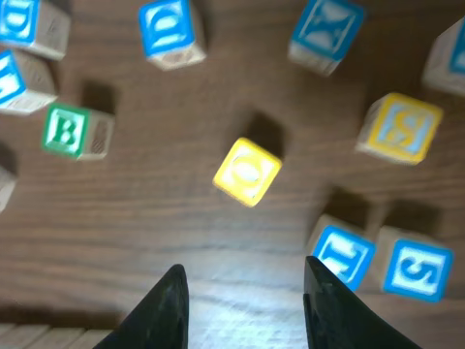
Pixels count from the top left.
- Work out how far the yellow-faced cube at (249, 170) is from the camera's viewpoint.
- It's 18.1cm away.
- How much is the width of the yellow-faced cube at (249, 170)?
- Close to 3.0cm.
